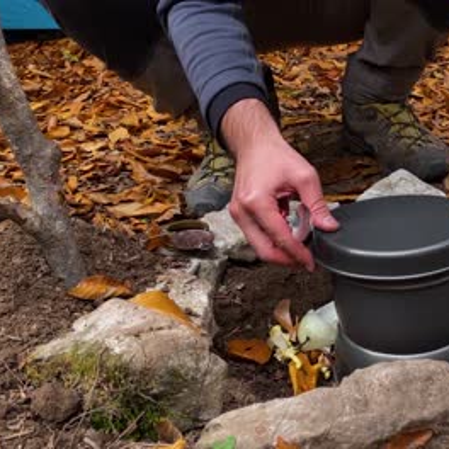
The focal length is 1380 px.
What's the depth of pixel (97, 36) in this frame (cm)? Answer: ~188.9 cm
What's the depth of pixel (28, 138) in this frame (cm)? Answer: ~149.3 cm
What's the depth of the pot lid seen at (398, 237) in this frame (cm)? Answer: ~135.1 cm
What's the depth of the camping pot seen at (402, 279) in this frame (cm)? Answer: ~132.1 cm
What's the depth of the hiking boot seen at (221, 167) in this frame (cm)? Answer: ~193.7 cm
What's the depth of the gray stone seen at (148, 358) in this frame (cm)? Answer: ~132.9 cm
